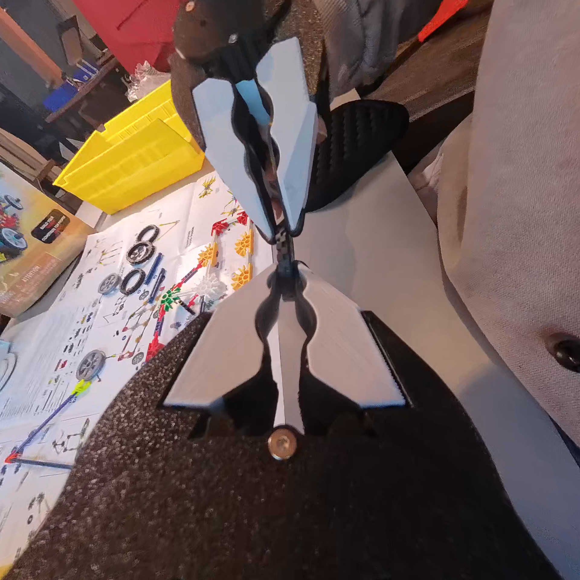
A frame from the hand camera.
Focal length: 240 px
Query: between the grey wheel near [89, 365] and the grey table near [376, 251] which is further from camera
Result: grey wheel
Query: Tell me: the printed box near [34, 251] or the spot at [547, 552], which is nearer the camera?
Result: spot at [547, 552]
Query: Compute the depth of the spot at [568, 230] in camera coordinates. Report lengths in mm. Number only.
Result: 106
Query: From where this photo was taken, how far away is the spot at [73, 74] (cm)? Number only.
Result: 245.5
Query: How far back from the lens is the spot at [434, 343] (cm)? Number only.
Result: 16.7
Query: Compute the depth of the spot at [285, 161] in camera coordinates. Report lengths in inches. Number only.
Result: 4.7
